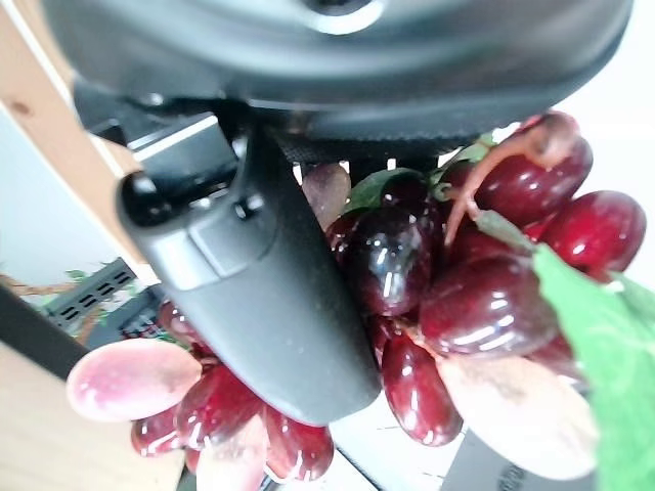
How far away from the viewer does the spot at pixel column 157, row 353 sit (m)? No need to be exact. That's 0.09 m.
How far does the camera sit from the spot at pixel column 616, row 261 (m)? No need to be exact. The depth is 0.08 m.
From the viewpoint of this shot, is the spot at pixel column 565, row 392 under 0.04 m away? No.
Depth estimate for the spot at pixel column 548, row 226, please. Use m. No need to be exact. The camera is 0.09 m from the spot at pixel column 548, row 226.
What margin of depth does the spot at pixel column 301, row 389 have over the spot at pixel column 328, row 97 (m)? No need to be exact. By about 0.03 m.
What's the depth of the spot at pixel column 317, row 42 in this frame (m)? No need to be exact. Close to 0.04 m.
I'm wondering how far the spot at pixel column 616, row 261 is from the spot at pixel column 565, row 392. Use m. No need to be exact. The distance is about 0.04 m.
Checking: how far is the spot at pixel column 157, row 353 from the spot at pixel column 328, row 97 (m)? No need to be exact. Just about 0.08 m.
